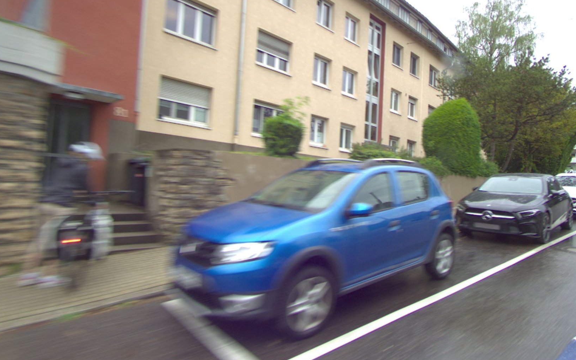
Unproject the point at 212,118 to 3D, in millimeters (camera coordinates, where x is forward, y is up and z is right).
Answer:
(12519, 2113, -2671)

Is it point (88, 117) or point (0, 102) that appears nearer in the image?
point (0, 102)

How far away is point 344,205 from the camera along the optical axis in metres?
4.80

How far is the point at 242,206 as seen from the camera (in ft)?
12.8

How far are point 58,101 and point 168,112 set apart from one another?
395cm

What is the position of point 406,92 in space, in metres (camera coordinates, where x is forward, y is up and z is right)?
(21.47, 5.30, 7.42)

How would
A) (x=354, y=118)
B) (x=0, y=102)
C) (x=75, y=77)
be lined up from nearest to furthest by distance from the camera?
1. (x=0, y=102)
2. (x=75, y=77)
3. (x=354, y=118)

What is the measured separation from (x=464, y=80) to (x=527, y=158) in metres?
7.77

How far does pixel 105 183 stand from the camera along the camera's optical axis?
29.3 feet

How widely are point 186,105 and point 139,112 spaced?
2077 mm

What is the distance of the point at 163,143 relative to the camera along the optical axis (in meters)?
11.4

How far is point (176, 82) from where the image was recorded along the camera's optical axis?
38.7 ft

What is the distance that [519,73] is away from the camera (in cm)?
1278

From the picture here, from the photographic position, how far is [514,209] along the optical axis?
22.8ft

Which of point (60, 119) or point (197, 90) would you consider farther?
point (197, 90)

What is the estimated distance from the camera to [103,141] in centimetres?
884

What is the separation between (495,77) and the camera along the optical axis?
15334mm

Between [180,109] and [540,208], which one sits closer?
[540,208]

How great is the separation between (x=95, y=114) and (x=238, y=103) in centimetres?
530

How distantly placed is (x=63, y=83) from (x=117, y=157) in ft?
6.50

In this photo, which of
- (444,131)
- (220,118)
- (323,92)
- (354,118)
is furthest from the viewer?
(354,118)

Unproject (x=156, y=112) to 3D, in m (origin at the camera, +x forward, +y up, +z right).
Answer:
(11.17, 2.06, -4.13)

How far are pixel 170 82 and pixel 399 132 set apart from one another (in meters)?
14.2
